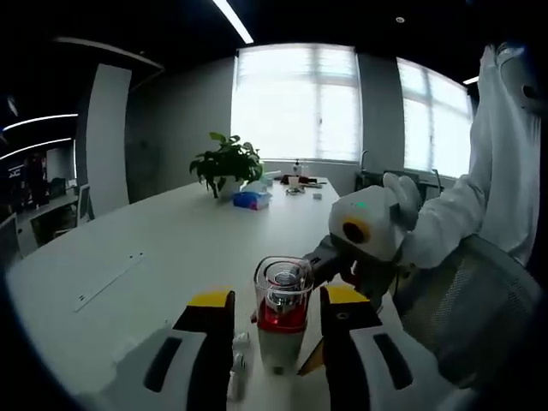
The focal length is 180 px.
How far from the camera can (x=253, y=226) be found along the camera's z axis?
604 mm

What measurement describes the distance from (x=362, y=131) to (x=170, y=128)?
2896mm

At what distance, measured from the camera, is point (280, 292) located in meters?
0.103

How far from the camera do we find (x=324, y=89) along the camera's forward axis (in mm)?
2041

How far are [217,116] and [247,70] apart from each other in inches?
32.83

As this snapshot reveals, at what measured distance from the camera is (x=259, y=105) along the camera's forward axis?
2.261 m

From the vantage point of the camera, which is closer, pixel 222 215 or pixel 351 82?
pixel 222 215

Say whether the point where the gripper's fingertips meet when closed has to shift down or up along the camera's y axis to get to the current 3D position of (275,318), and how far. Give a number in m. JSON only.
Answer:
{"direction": "down", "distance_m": 0.027}

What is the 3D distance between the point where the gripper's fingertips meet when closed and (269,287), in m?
0.019

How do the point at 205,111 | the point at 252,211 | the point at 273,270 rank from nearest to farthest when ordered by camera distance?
the point at 273,270
the point at 252,211
the point at 205,111

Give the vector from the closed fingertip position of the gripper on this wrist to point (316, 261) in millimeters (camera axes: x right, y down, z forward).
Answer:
(44, 9, 61)

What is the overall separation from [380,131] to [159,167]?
3455 millimetres

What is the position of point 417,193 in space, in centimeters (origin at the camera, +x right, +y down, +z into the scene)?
(12.3, -1.1, 12.5)

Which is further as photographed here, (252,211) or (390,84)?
(390,84)

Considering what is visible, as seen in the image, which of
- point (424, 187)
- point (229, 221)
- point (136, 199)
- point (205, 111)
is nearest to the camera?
point (229, 221)

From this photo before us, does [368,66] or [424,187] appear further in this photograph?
[368,66]

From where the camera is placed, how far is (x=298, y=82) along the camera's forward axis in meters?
2.074

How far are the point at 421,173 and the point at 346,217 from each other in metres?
2.757

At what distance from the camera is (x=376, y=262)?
14.7 cm

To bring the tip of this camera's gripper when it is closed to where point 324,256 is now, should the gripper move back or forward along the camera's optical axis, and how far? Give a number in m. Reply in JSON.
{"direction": "forward", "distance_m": 0.060}

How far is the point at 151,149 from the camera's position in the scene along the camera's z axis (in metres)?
2.551

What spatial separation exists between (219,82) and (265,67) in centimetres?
71.2

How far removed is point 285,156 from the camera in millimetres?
2404

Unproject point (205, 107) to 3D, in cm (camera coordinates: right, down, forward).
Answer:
(-108.6, -147.3, 229.3)

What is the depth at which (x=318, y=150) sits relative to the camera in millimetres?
2305

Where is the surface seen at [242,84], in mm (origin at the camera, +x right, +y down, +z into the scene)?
(-505, -1771, 2199)

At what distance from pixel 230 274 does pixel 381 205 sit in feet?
1.059
